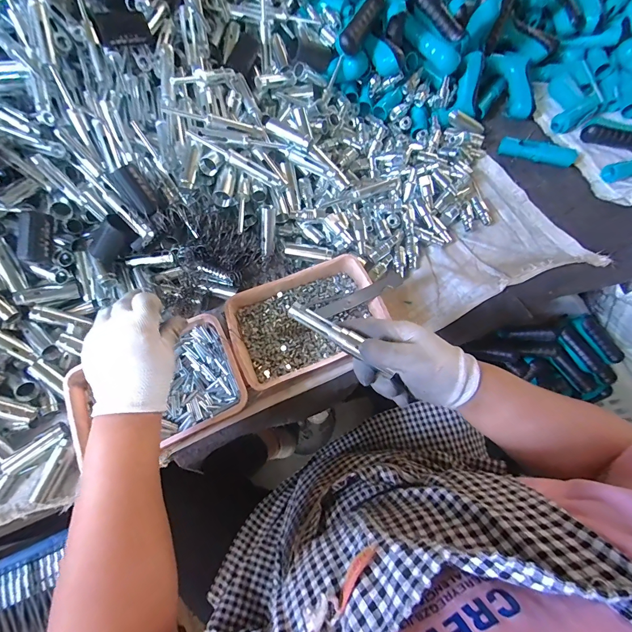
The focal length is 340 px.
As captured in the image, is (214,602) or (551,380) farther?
(551,380)

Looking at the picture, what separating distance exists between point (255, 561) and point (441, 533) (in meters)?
0.33

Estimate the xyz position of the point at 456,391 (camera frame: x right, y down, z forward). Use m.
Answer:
(0.135, 0.072, 0.325)

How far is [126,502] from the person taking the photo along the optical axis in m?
0.29

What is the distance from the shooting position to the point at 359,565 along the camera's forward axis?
0.754ft

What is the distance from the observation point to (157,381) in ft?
1.06

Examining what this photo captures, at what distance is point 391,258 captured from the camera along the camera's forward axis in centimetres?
51.8

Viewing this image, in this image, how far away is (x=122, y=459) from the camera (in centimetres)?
29.8

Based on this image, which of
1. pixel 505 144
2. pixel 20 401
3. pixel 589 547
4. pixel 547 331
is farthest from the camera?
pixel 547 331

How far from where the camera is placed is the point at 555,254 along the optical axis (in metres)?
0.52

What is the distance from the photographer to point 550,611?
180mm

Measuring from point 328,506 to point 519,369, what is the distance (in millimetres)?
517

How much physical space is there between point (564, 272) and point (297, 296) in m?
0.39

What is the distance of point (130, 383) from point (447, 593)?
290 millimetres

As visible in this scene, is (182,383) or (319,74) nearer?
(182,383)

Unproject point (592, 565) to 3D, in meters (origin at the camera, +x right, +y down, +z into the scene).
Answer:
(0.159, 0.144, 0.194)

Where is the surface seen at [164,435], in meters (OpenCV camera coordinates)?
(-0.184, 0.146, 0.412)

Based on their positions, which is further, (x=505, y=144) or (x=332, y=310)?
(x=505, y=144)

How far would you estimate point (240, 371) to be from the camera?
16.69 inches

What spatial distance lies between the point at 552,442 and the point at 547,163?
52.4 centimetres

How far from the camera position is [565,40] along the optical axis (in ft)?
2.35

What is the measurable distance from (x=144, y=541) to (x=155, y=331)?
183 millimetres

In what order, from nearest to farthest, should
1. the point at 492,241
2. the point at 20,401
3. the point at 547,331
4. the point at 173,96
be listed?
1. the point at 20,401
2. the point at 173,96
3. the point at 492,241
4. the point at 547,331
